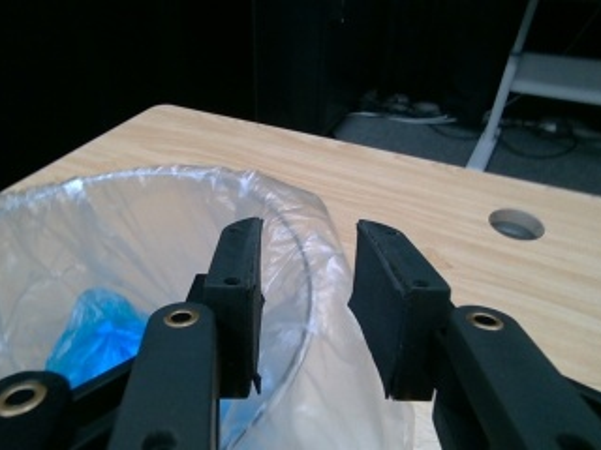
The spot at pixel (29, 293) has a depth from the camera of 0.20 m.
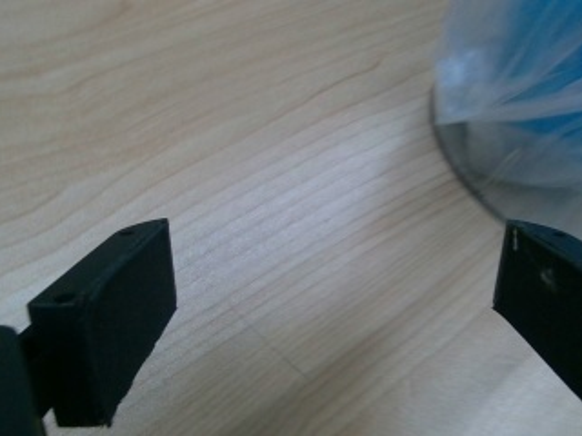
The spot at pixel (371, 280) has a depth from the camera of 0.14 m.
